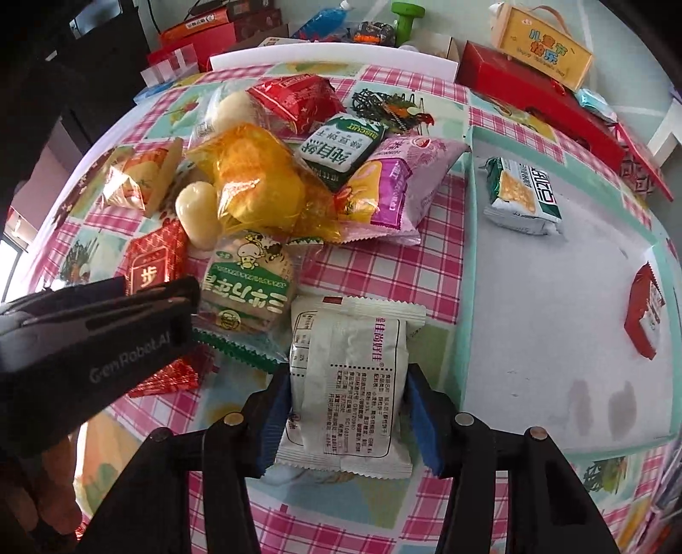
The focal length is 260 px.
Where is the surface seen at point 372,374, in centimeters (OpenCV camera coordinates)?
(1.1, 3.0, 10.5)

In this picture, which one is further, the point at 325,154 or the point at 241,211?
the point at 325,154

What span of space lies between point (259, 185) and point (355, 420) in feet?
0.376

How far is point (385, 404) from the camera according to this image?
0.102 m

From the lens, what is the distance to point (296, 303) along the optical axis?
12.5cm

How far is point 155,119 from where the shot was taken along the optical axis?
0.214 meters

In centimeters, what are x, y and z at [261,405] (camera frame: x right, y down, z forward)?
(-2.9, 3.7, 8.4)

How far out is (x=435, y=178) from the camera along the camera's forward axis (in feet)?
0.444

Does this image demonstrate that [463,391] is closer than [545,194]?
Yes

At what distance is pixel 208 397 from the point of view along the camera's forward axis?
118 mm

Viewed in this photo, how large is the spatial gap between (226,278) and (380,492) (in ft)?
0.426

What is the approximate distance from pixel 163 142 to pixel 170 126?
34 millimetres

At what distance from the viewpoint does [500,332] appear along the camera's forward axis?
0.128 metres

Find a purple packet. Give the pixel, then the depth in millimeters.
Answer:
(397,183), 117 millimeters

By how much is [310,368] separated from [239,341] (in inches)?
1.53

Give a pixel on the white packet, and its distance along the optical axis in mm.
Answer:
[350, 379], 104 mm

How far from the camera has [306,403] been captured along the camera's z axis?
0.103 m

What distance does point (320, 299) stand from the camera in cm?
12.7

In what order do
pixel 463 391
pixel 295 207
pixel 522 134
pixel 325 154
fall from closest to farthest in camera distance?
pixel 463 391 → pixel 295 207 → pixel 325 154 → pixel 522 134
